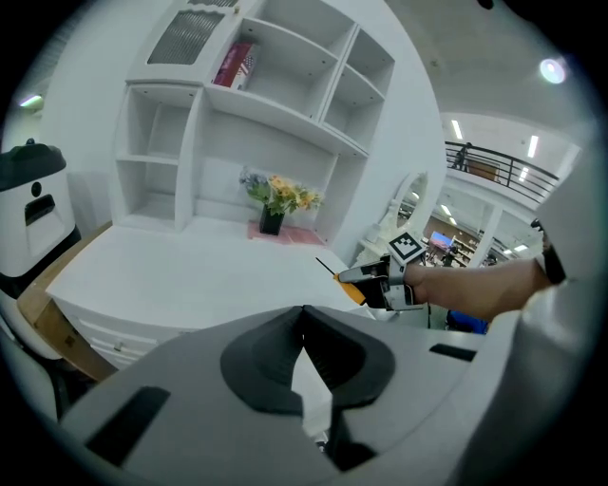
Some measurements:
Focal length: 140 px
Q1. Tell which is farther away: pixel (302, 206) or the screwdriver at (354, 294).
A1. pixel (302, 206)

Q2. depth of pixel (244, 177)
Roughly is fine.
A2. about 589 millimetres

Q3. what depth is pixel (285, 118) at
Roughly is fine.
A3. about 449 millimetres

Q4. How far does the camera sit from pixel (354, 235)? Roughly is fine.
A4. about 1168 millimetres

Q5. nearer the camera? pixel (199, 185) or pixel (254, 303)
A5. pixel (254, 303)

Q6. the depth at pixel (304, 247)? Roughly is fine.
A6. about 706 millimetres

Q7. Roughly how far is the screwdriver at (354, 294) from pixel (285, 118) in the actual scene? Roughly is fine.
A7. about 633 millimetres

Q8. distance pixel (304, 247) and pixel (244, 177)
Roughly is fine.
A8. about 430 millimetres

